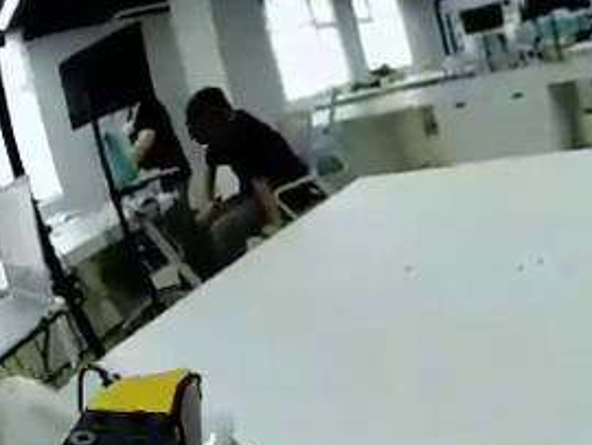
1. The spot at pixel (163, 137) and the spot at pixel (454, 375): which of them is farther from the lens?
The spot at pixel (163, 137).
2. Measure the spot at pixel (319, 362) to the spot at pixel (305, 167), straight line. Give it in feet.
Around 5.9 ft.
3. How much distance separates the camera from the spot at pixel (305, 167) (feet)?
Around 7.7 ft.
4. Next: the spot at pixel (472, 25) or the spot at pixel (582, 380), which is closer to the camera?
The spot at pixel (582, 380).
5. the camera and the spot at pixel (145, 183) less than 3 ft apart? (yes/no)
No.
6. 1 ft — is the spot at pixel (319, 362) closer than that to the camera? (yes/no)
No.
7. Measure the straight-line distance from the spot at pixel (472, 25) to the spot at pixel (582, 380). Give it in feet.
Around 14.3 ft.
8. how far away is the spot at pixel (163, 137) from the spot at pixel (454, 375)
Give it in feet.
Around 8.0 ft.
